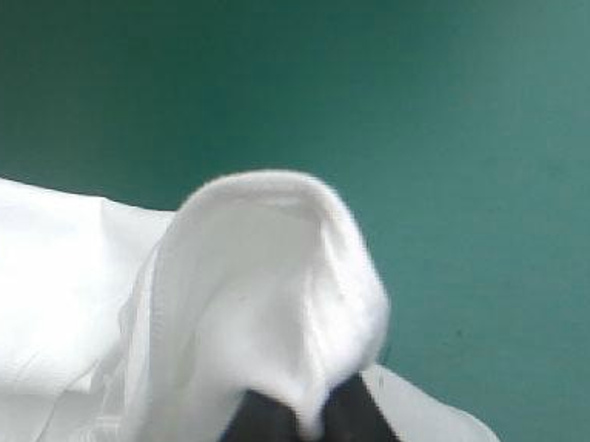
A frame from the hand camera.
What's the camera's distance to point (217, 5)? It's 0.475 meters away.
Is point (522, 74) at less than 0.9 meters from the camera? yes
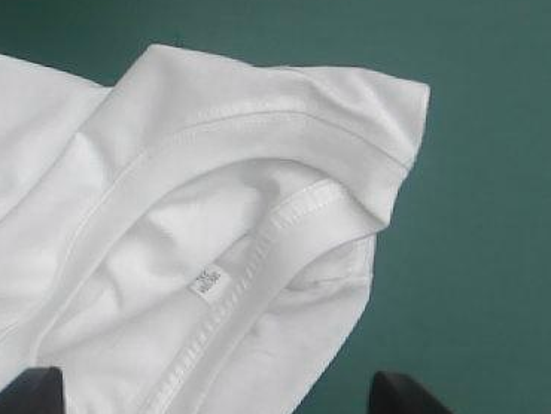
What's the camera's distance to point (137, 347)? It's 0.296 meters away.
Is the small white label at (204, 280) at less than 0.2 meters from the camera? no
